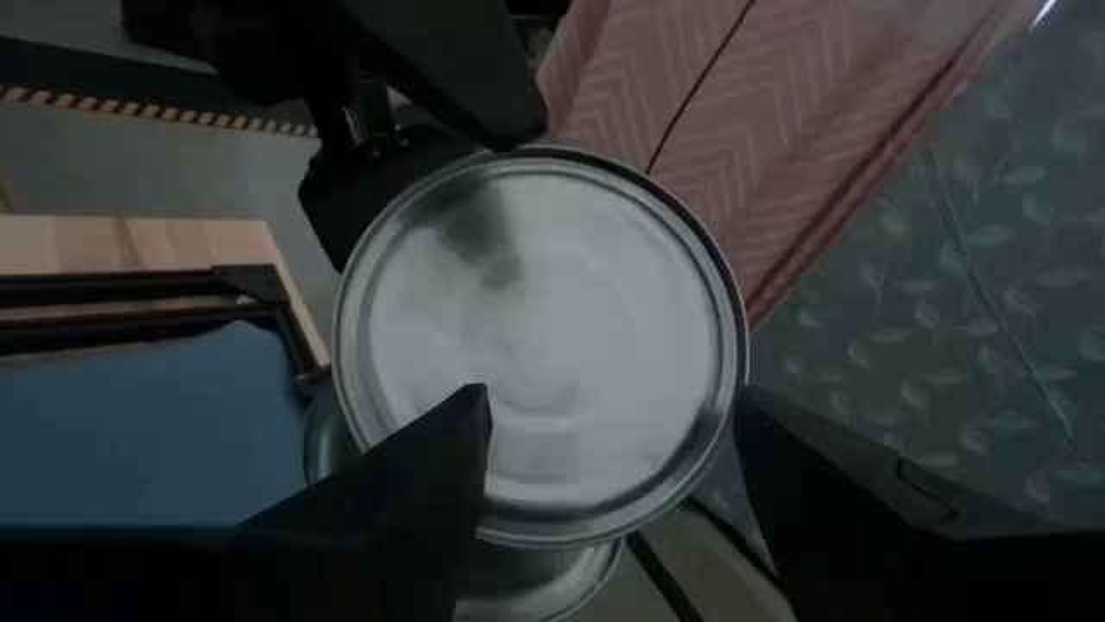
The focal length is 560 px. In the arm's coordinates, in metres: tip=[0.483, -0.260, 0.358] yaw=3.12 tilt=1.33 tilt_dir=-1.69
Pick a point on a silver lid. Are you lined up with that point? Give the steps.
Silver lid: at (539, 285)
Where the gripper would land if lowered vertically: (592, 434)
Gap right in the image ≈ -0.019 m
Gap up in the image ≈ 0.021 m
Image right, in the arm's axes = (cos(yaw), sin(yaw)) = (cos(3.12), sin(3.12)) = (-1.000, 0.022)
Image up, in the arm's axes = (-sin(yaw), cos(yaw)) = (-0.022, -1.000)
Move = gap right * image right + gap up * image up = -0.019 * (-1.000, 0.022) + 0.021 * (-0.022, -1.000) = (0.019, -0.021) m
Target = tip + move = (0.483, -0.260) + (0.019, -0.021) = (0.502, -0.281) m
Length of the move = sqrt(0.019^2 + (-0.021)^2) = 0.028 m
Lined up (within 0.02 m)? 0.028 >= 0.02, so no
